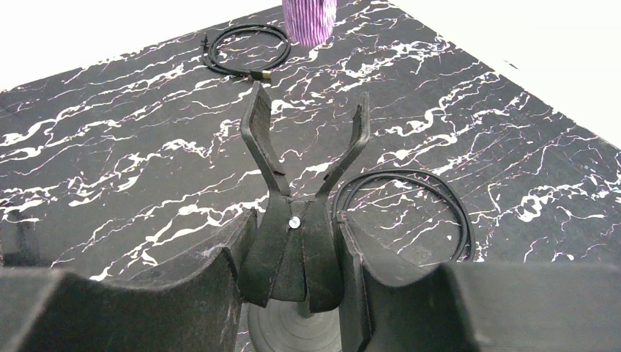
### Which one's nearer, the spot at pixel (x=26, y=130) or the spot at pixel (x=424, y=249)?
spot at pixel (x=424, y=249)

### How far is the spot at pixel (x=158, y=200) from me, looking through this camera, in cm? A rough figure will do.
37

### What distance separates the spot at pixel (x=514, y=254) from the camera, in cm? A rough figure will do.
33

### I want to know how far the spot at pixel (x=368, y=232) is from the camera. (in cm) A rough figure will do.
35

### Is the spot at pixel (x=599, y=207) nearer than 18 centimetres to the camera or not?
No.

